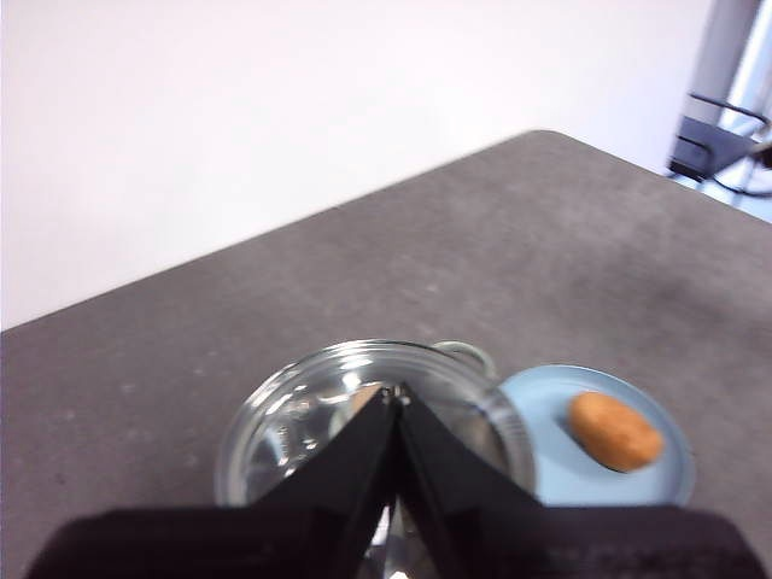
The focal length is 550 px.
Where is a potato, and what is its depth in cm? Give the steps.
Position in the image: (615, 430)
Edge pixels: (591, 457), (630, 408)
Apparent size = sqrt((630 - 591)^2 + (457 - 408)^2) = 63 px
Real size ≈ 6.5 cm
Depth = focal length * real size / apparent size = 550 * 6.5 / 63 = 56.7 cm
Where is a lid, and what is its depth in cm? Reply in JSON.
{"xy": [291, 416], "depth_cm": 46.7}
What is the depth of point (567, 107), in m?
1.25
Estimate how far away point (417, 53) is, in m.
0.92
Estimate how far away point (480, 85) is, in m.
1.04
